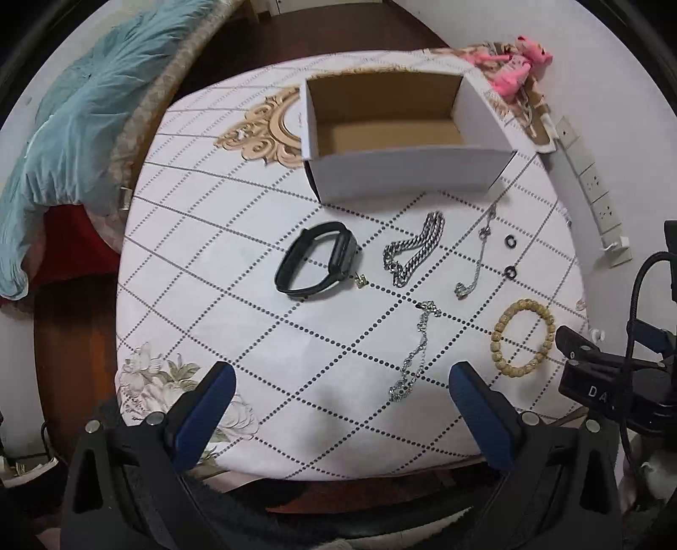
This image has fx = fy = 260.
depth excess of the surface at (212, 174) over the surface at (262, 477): 7 centimeters
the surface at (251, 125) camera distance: 28 centimeters
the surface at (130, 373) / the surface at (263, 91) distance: 42 centimeters
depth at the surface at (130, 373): 22 centimeters
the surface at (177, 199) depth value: 26 centimeters
